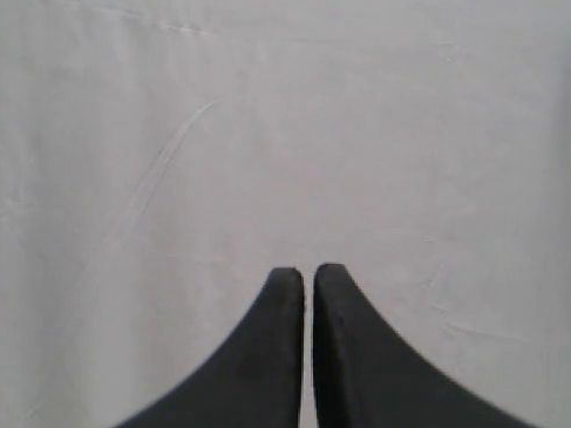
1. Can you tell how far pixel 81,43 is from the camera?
84cm, roughly.
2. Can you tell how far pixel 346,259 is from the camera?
80cm, roughly.
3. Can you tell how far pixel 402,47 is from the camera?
83cm, roughly.
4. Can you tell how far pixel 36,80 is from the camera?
84cm, roughly.
